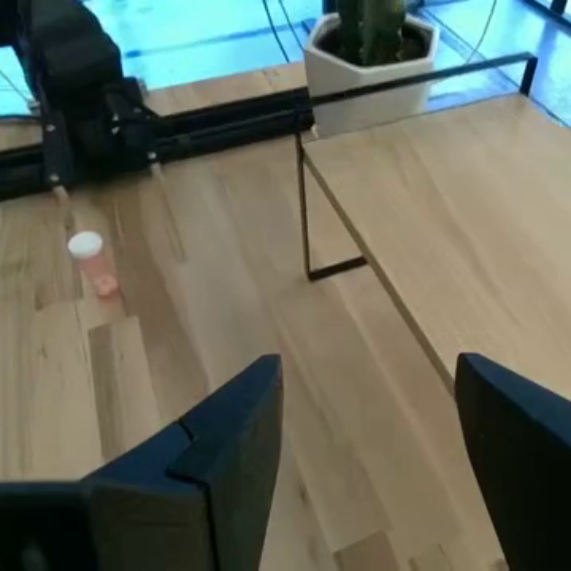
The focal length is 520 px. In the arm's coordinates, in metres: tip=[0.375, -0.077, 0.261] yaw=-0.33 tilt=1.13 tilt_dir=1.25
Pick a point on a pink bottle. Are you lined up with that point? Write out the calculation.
Pink bottle: pixel (95, 265)
Spot straight below the gripper: below the image
Offset right in the image ~ -0.223 m
Offset up in the image ~ 0.264 m
Image right, in the arm's axes = (cos(yaw), sin(yaw)) = (cos(-0.33), sin(-0.33)) = (0.946, -0.324)
Image up, in the arm's axes = (-sin(yaw), cos(yaw)) = (0.324, 0.946)
Move = offset right * image right + offset up * image up = -0.223 * (0.946, -0.324) + 0.264 * (0.324, 0.946) = (-0.125, 0.322) m
Target = tip + move = (0.375, -0.077) + (-0.125, 0.322) = (0.250, 0.245) m
Length of the move = sqrt((-0.125)**2 + 0.322**2) = 0.345 m
Lined up (within 0.02 m)? 0.345 >= 0.02, so no
